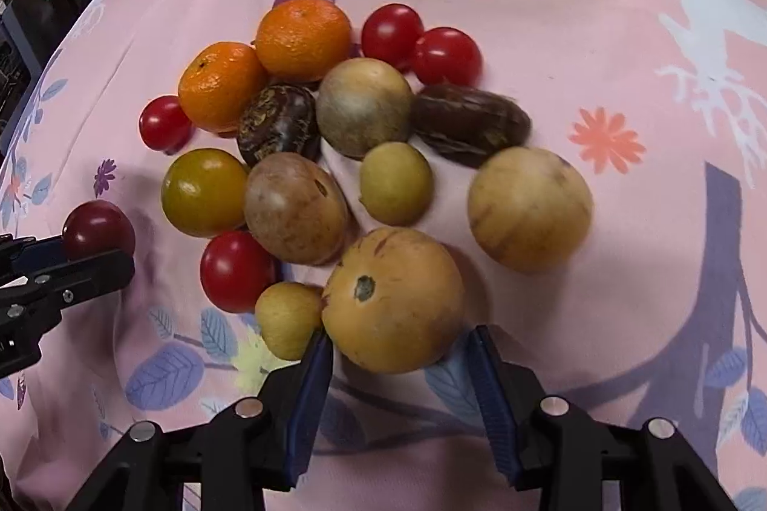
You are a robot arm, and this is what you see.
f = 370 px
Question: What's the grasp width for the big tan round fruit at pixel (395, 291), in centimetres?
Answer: ~4.2 cm

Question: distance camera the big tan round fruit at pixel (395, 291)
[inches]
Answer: ~4.0 in

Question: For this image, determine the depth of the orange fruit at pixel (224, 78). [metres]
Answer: ~0.141 m

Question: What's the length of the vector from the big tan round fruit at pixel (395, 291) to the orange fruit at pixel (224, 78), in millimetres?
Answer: ~123 mm

